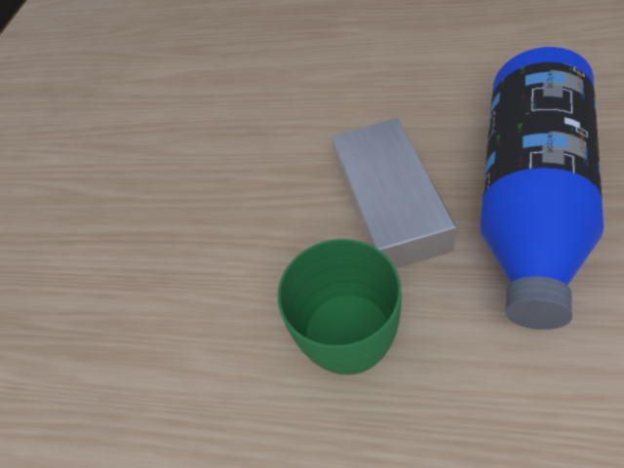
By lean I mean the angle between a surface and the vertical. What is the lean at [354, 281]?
about 11 degrees
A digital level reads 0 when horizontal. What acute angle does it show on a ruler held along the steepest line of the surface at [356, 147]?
about 0 degrees
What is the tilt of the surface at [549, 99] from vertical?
about 88 degrees
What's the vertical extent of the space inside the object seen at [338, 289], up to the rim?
about 48 mm
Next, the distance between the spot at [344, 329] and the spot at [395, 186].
about 93 mm
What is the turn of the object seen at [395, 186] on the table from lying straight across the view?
about 76 degrees
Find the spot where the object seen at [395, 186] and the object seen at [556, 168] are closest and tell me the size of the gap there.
about 13 mm
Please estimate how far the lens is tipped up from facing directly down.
about 37 degrees
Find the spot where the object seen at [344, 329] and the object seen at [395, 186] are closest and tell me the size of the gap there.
about 14 mm
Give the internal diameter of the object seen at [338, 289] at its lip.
about 58 mm
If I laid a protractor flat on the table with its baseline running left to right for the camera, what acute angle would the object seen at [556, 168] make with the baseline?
about 76 degrees
